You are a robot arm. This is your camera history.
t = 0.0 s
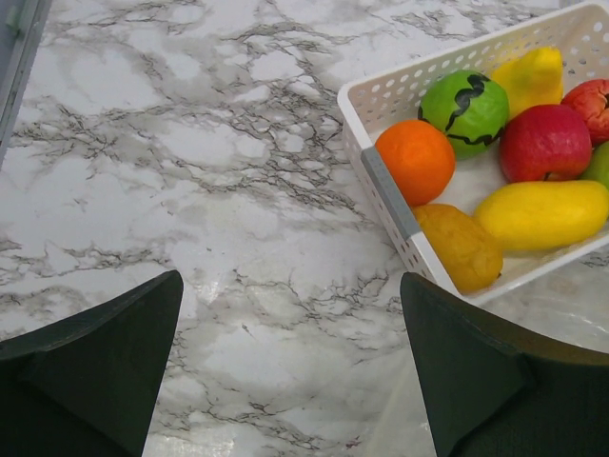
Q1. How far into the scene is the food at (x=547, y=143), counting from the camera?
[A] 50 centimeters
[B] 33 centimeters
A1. [B] 33 centimeters

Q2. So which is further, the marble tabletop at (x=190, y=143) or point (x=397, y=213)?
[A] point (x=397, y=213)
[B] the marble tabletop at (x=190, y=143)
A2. [B] the marble tabletop at (x=190, y=143)

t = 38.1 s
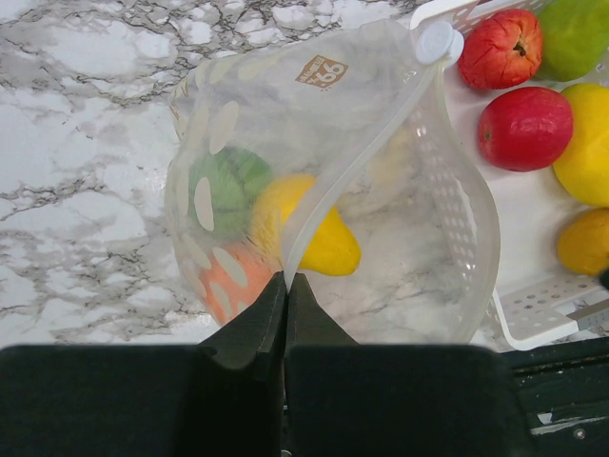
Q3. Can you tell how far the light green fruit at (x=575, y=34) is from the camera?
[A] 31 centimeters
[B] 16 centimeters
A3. [A] 31 centimeters

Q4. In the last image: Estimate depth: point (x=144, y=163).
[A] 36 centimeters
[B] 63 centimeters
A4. [A] 36 centimeters

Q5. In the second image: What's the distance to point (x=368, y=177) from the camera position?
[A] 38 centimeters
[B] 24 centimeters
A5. [A] 38 centimeters

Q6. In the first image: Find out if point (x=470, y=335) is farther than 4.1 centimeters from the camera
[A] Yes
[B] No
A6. [A] Yes

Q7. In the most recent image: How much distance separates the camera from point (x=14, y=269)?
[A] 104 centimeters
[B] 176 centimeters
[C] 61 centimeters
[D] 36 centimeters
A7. [D] 36 centimeters

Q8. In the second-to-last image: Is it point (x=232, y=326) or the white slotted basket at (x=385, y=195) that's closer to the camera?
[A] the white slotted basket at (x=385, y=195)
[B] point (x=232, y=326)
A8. [A] the white slotted basket at (x=385, y=195)

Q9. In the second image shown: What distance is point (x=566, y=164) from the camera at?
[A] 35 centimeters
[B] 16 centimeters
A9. [A] 35 centimeters

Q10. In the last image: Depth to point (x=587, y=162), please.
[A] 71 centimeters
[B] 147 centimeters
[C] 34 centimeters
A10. [C] 34 centimeters

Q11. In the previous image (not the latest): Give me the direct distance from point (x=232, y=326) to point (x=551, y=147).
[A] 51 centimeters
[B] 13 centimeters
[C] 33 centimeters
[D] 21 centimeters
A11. [C] 33 centimeters

